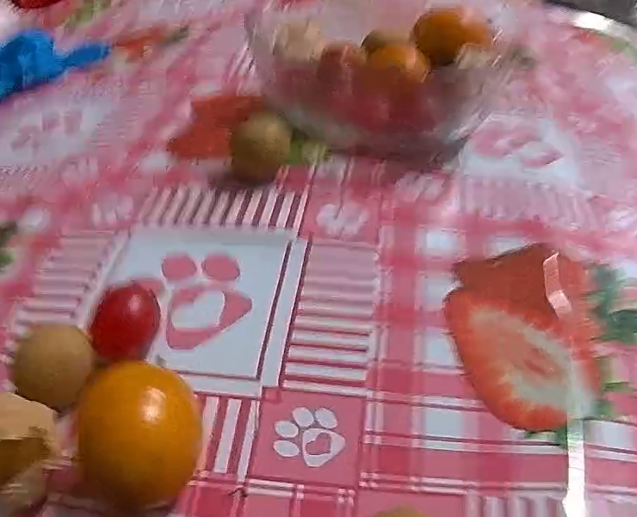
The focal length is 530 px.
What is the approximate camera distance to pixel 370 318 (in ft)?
0.56

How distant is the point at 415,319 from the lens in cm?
17.0

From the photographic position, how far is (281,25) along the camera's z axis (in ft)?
0.82

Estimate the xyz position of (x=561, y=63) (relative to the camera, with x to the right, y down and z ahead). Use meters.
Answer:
(0.174, -0.157, 0.354)

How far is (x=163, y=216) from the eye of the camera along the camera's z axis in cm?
21.1

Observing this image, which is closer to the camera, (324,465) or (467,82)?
(324,465)

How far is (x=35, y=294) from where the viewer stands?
0.18 m

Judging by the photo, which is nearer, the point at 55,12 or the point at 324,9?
the point at 324,9

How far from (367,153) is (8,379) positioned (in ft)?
0.57

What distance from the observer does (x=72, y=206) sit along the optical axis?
0.22 meters

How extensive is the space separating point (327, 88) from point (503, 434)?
0.500 feet

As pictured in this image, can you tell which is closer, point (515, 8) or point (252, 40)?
point (252, 40)

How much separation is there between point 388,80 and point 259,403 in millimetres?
133

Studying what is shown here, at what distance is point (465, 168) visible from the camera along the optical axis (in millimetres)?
235

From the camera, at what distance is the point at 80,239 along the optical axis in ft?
0.67

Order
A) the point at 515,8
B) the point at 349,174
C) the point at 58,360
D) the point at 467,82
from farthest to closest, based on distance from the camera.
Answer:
the point at 515,8 → the point at 349,174 → the point at 467,82 → the point at 58,360

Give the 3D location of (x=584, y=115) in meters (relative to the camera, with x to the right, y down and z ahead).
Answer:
(0.156, -0.096, 0.290)

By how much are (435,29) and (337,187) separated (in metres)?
0.10

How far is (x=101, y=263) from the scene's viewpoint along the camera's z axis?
0.19 m

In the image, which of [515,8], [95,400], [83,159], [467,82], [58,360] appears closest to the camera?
[95,400]

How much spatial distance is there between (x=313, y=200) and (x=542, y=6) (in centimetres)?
41.5

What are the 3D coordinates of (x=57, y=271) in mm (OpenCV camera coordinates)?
(-101, 0, 191)

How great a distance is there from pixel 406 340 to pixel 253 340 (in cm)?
4.8
